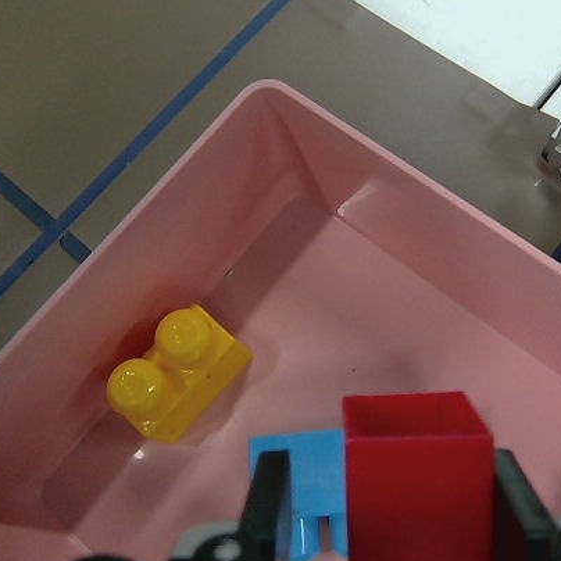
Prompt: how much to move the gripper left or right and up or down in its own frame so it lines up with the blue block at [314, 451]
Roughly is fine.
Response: Left: 2 centimeters, down: 5 centimeters

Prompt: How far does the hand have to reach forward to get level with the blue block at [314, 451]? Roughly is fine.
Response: Roughly 14 centimeters

